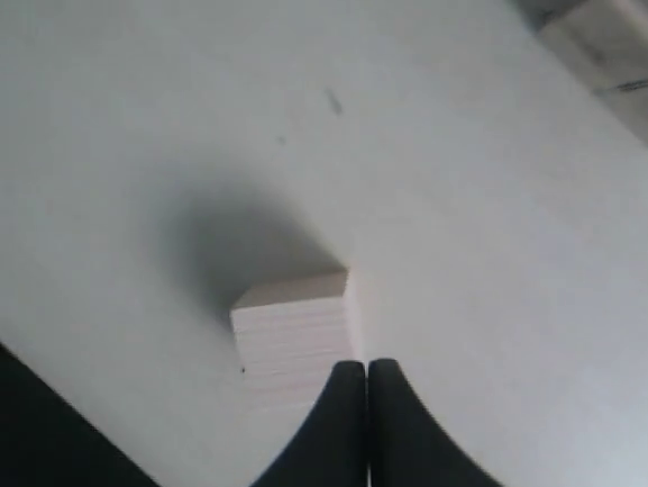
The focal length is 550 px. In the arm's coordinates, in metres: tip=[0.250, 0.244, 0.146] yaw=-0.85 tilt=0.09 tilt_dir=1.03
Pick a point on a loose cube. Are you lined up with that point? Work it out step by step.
Loose cube: at (294, 339)
Spot straight below the gripper: (366, 229)
Error right in the image ≈ -0.029 m
Error up in the image ≈ -0.036 m
Image right, in the arm's axes = (cos(yaw), sin(yaw)) = (cos(-0.85), sin(-0.85)) = (0.660, -0.751)
Image up, in the arm's axes = (-sin(yaw), cos(yaw)) = (0.751, 0.660)
Move = error right × image right + error up × image up = -0.029 × (0.660, -0.751) + (-0.036) × (0.751, 0.660) = (-0.046, -0.002) m
Goal = tip + move = (0.250, 0.244) + (-0.046, -0.002) = (0.204, 0.242) m
Distance to move = √((-0.046)² + (-0.002)²) = 0.046 m
Lined up (within 0.02 m)? 0.046 ≥ 0.02, so no
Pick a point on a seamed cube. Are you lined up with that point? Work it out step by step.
Seamed cube: at (629, 68)
Spot straight below the gripper: (366, 229)
Error right in the image ≈ 0.098 m
Error up in the image ≈ 0.076 m
Image right, in the arm's axes = (cos(yaw), sin(yaw)) = (cos(-0.85), sin(-0.85)) = (0.660, -0.751)
Image up, in the arm's axes = (-sin(yaw), cos(yaw)) = (0.751, 0.660)
Move = error right × image right + error up × image up = 0.098 × (0.660, -0.751) + 0.076 × (0.751, 0.660) = (0.122, -0.023) m
Goal = tip + move = (0.250, 0.244) + (0.122, -0.023) = (0.372, 0.221) m
Distance to move = √(0.122² + (-0.023)²) = 0.124 m
Lined up (within 0.02 m)? 0.124 ≥ 0.02, so no
